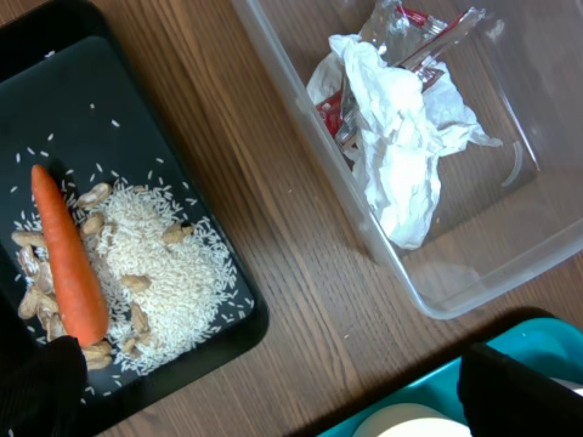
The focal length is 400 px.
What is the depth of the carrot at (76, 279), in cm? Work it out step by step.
Physical size ≈ 12.4 cm
Endpoints: (50, 177), (92, 342)
Apparent size = √((92 − 50)² + (342 − 177)²) = 170 px
Depth = focal length × physical size ÷ apparent size = 400 × 12.4 ÷ 170 = 29.2 cm
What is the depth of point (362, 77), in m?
0.23
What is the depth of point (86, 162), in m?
0.30
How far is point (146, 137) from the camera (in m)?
0.30
